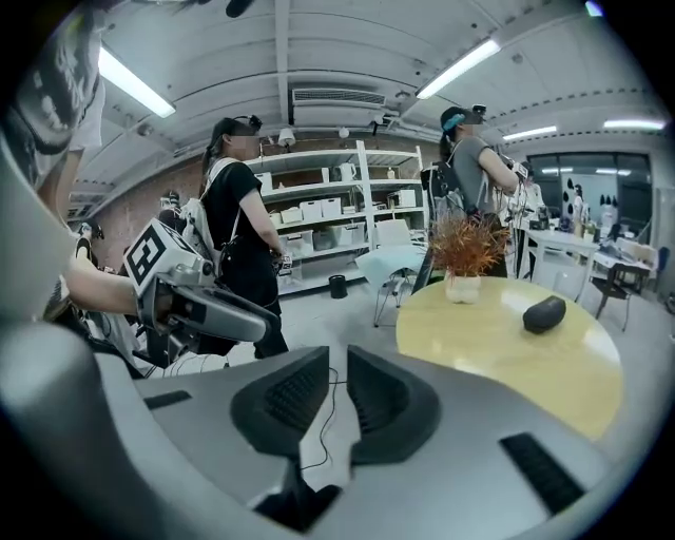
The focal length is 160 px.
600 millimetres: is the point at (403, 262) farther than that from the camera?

Yes

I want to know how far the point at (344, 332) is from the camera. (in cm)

It's 139.8 centimetres away.

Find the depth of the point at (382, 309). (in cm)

162.6 centimetres from the camera.

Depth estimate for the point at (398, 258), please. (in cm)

That's 107.1 centimetres.

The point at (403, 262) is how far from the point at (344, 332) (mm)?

It's about 839 millimetres.

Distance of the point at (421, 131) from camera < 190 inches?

Yes

